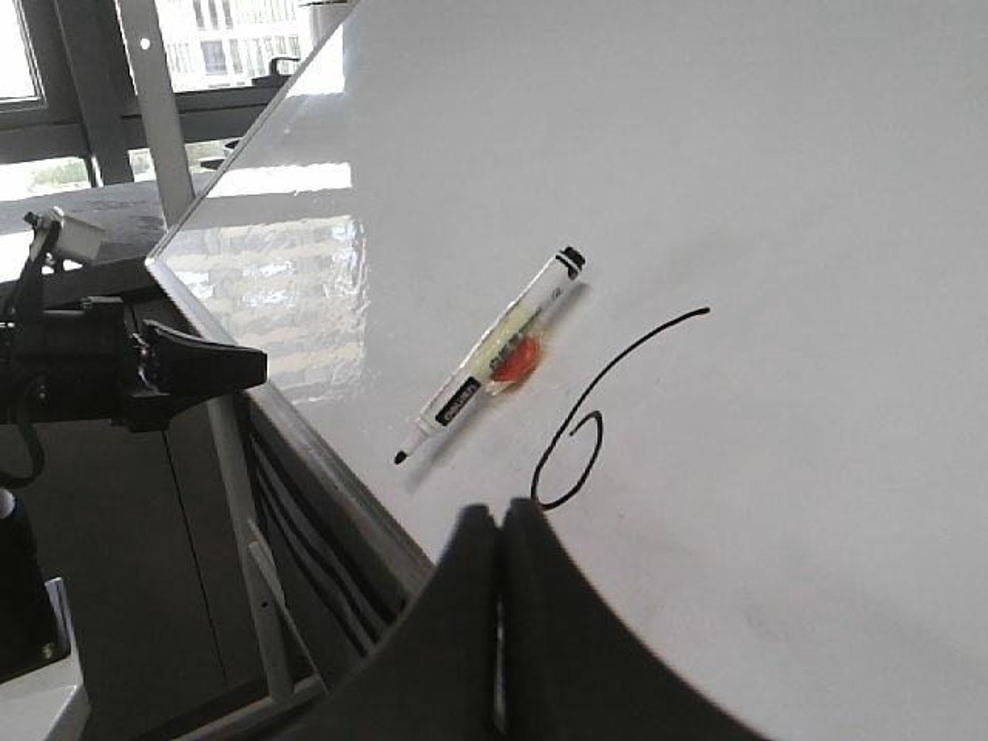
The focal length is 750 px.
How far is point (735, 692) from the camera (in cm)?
24.0
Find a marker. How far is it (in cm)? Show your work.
Location: (564, 266)
Endpoints: (396, 463), (577, 251)
Size in the image = sqrt((577 - 396)^2 + (463 - 251)^2) = 279 px
Real size: about 14.8 cm
Distance from the camera = focal length * real size / size in the image = 750 * 14.8 / 279 = 39.8 cm
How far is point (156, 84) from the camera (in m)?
0.852
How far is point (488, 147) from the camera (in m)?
0.528
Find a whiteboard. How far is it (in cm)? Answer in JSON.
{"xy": [769, 162], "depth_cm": 34.8}
